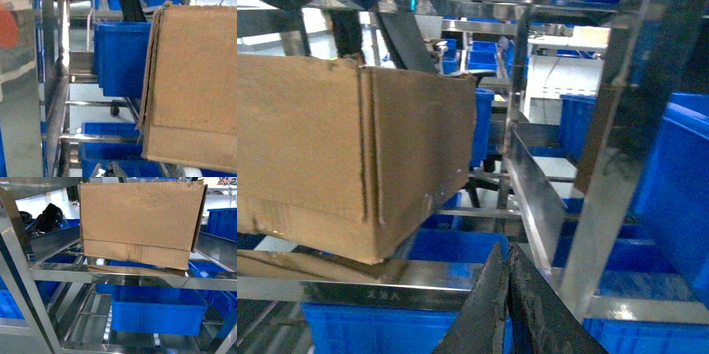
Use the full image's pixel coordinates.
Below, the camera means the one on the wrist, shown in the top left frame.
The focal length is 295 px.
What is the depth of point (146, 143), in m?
0.39
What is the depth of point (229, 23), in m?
0.32
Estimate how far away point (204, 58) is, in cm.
33.9
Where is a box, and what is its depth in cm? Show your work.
Location: (232, 88)
Edge pixels: (220, 169), (232, 7)
Apparent size = sqrt((232 - 220)**2 + (169 - 7)**2) = 162 px
True size ~ 19.9 cm
Distance from the camera = focal length * true size / apparent size = 295 * 19.9 / 162 = 36.2 cm
